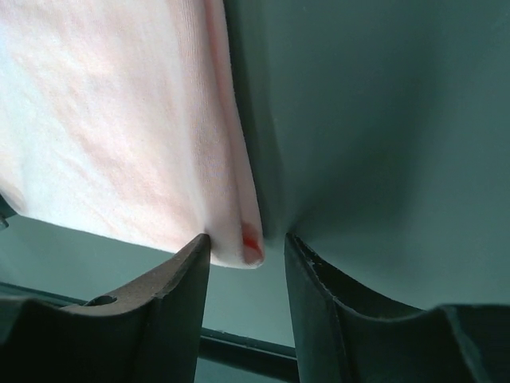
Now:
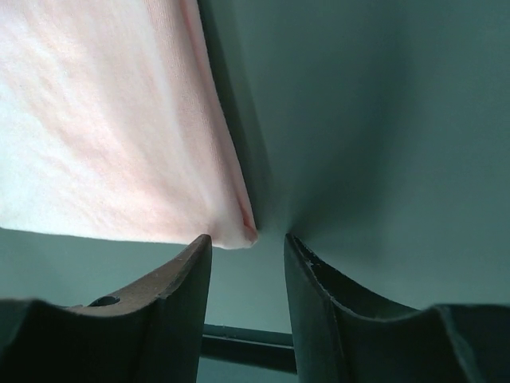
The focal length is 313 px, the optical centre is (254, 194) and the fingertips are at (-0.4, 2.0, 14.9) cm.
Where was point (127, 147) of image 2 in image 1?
[142, 162]
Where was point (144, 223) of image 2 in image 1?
[153, 233]
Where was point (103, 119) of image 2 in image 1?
[121, 133]
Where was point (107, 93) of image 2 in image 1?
[127, 110]
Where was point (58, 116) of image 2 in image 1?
[81, 124]
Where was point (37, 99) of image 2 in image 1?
[63, 106]
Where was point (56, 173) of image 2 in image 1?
[74, 176]
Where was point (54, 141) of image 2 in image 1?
[75, 147]
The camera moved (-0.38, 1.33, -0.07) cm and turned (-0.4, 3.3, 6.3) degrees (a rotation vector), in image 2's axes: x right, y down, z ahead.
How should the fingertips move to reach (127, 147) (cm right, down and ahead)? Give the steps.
In image 1: (142, 162)
Lens distortion: small
Corrected for the turn = (142, 162) rotated by (0.4, -3.3, -6.3) degrees = (118, 173)
Disparity in y = 173 - 147 = 26 px
Pixels from centre = 173 - 194 = -21 px
Depth = (focal length * move down - pixels from centre * move ahead) / disparity = (313 * 1.33 - (-21) * (-0.07)) / 26 = (416.29 - 1.47) / 26 = 414.82 / 26 = 16.0 cm
Right of the camera = (x - centre x) * depth / focal length = (127 - 254) * 16.0 / 313 = -6.5 cm
Down from the camera = (y - centre y) * depth / focal length = (147 - 194) * 16.0 / 313 = -2.4 cm
From the fingertips = (right, down, depth) - fingertips = (-6.5, -2.4, 16.0) - (-0.4, 2.0, 14.9) = (-6.1, -4.4, 1.1) cm
Would the fingertips close on that exact spot? no
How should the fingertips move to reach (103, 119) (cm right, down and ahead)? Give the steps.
In image 1: (121, 133)
Lens distortion: small
Corrected for the turn = (121, 133) rotated by (0.4, -3.3, -6.3) degrees = (93, 145)
Disparity in y = 145 - 119 = 26 px
Pixels from centre = 145 - 194 = -49 px
Depth = (focal length * move down - pixels from centre * move ahead) / disparity = (313 * 1.33 - (-49) * (-0.07)) / 26 = (416.29 - 3.43) / 26 = 412.86 / 26 = 15.9 cm
Right of the camera = (x - centre x) * depth / focal length = (103 - 254) * 15.9 / 313 = -7.7 cm
Down from the camera = (y - centre y) * depth / focal length = (119 - 194) * 15.9 / 313 = -3.8 cm
From the fingertips = (right, down, depth) - fingertips = (-7.7, -3.8, 15.9) - (-0.4, 2.0, 14.9) = (-7.3, -5.8, 1.0) cm
Would the fingertips close on that exact spot? no
